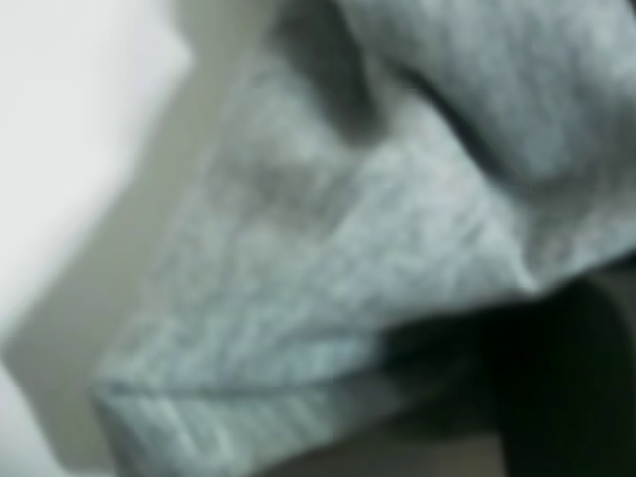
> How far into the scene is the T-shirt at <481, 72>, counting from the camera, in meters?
It's roughly 0.097 meters from the lens.
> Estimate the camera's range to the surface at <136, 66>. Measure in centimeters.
The camera is 13.4 centimeters from the surface at <136, 66>.
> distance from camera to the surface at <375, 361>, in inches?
Somewhere near 3.7 inches.
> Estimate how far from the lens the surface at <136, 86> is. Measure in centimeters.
Maybe 13.4 centimeters.
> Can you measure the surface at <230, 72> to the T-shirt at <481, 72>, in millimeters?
~49 millimeters
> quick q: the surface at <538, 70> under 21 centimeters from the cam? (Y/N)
Y.
